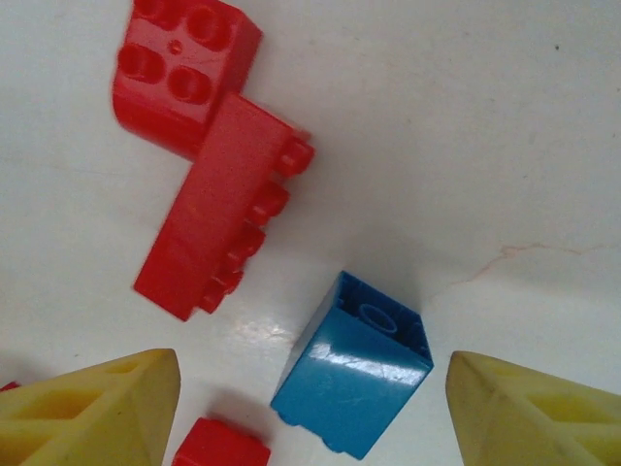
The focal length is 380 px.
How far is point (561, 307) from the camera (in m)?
0.121
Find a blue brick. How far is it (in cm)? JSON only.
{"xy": [354, 374], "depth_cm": 10.3}
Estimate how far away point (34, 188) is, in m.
0.144
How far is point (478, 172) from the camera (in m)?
0.117
